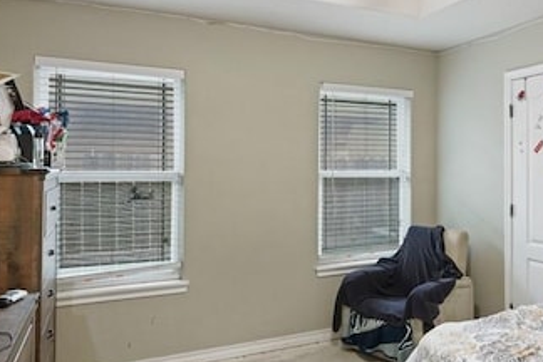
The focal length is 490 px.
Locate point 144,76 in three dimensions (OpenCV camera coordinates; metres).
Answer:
(-0.83, -0.72, 3.51)

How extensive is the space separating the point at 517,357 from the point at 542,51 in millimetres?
2300

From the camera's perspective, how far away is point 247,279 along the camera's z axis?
376 cm

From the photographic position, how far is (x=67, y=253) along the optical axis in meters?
3.47

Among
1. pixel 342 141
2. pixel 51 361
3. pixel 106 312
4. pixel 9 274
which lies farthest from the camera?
pixel 342 141

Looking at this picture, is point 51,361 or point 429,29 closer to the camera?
point 51,361

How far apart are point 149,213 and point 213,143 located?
0.66 metres

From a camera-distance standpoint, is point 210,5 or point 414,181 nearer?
point 210,5

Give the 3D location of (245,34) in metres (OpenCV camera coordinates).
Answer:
(-0.17, -1.10, 3.70)

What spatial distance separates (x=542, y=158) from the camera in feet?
10.5

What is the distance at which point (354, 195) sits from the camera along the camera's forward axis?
13.6 ft

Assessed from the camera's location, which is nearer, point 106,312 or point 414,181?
point 106,312

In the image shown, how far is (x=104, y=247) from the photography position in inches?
140

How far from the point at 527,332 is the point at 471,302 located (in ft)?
5.12

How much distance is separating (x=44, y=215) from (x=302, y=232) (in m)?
1.97

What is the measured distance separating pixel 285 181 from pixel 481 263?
1.72m

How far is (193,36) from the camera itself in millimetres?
3593

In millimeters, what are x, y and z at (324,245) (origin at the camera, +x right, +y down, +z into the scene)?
(455, 528, 4054)

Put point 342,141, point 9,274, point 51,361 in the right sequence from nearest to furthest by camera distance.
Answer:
point 9,274
point 51,361
point 342,141

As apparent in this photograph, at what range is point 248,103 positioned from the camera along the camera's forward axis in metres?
3.72

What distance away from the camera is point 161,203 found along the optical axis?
3655mm

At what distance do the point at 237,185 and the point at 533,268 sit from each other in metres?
2.24

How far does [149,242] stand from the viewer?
3.65 metres
